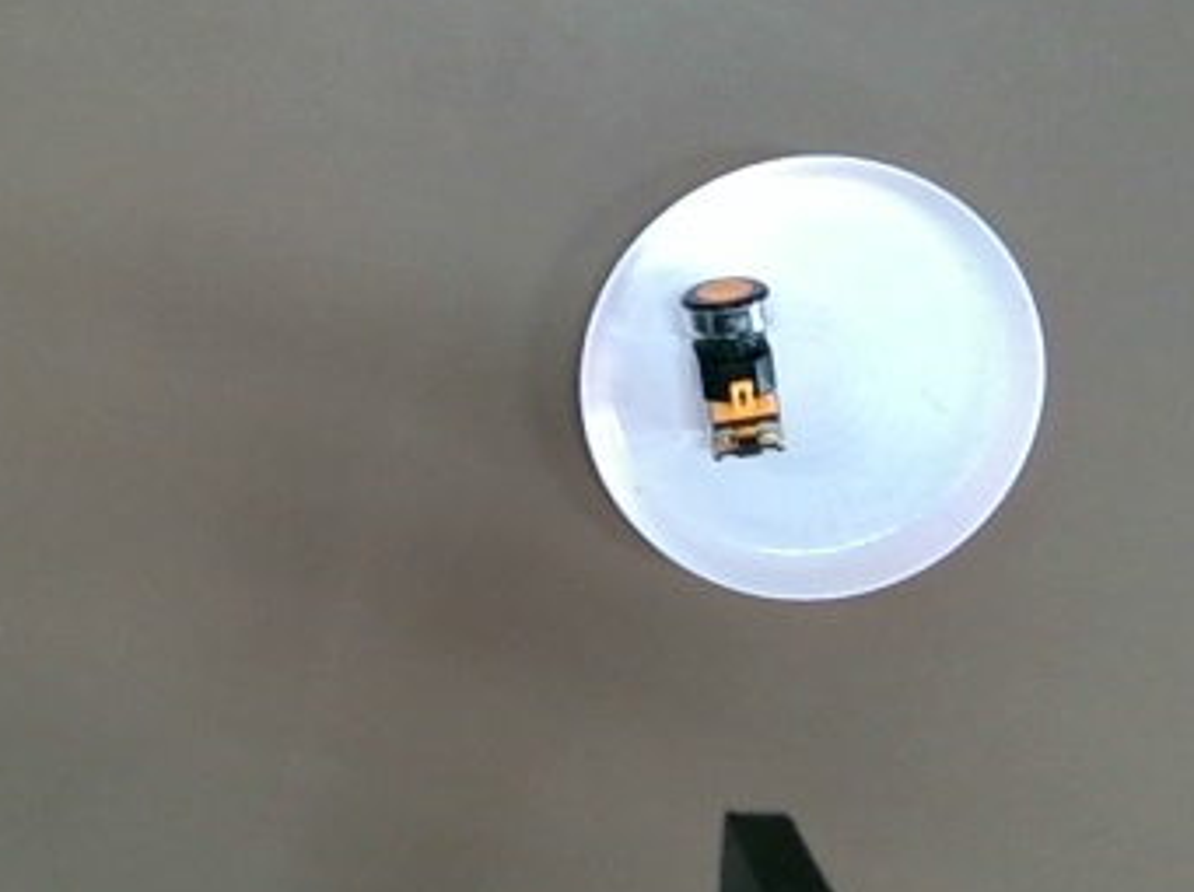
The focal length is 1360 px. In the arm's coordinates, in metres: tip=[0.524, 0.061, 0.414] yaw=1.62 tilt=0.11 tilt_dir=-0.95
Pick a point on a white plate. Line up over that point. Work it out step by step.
White plate: pixel (901, 320)
Where the gripper would land: (484, 318)
Gap right in the picture: about 0.171 m
Gap up in the picture: about 0.002 m
Picture right, in the arm's axes = (cos(yaw), sin(yaw)) = (cos(1.62), sin(1.62)) = (-0.049, 0.999)
Picture up, in the arm's axes = (-sin(yaw), cos(yaw)) = (-0.999, -0.049)
Move = gap right * picture right + gap up * picture up = 0.171 * (-0.049, 0.999) + 0.002 * (-0.999, -0.049) = (-0.010, 0.171) m
Goal = tip + move = (0.524, 0.061) + (-0.010, 0.171) = (0.514, 0.232) m
Distance to move = sqrt((-0.010)^2 + 0.171^2) = 0.171 m
Lined up to begin with (within 0.02 m)? 0.171 >= 0.02, so no
